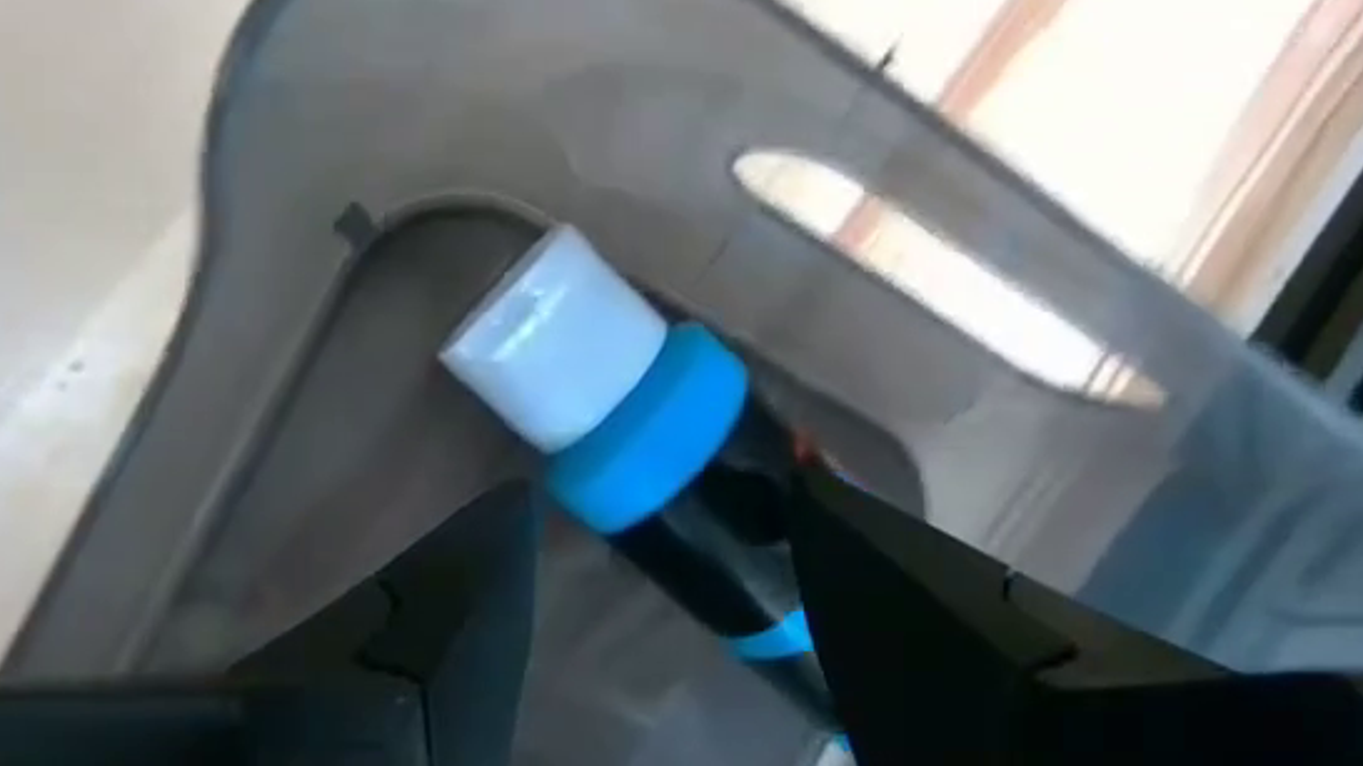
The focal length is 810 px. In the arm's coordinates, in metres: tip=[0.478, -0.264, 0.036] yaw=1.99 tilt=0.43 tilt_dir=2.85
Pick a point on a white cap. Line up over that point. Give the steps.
White cap: pixel (590, 375)
Where the gripper would land: (669, 494)
Error right in the picture ≈ -0.010 m
Error up in the picture ≈ 0.017 m
Picture right, in the arm's axes = (cos(yaw), sin(yaw)) = (cos(1.99), sin(1.99)) = (-0.407, 0.913)
Picture up, in the arm's axes = (-sin(yaw), cos(yaw)) = (-0.913, -0.407)
Move = error right · picture right + error up · picture up = -0.010 · (-0.407, 0.913) + 0.017 · (-0.913, -0.407) = (-0.011, -0.016) m
Goal = tip + move = (0.478, -0.264) + (-0.011, -0.016) = (0.467, -0.280) m
Distance to move = √((-0.011)² + (-0.016)²) = 0.019 m
Lined up to begin with (within 0.02 m)? 0.019 < 0.02, so yes
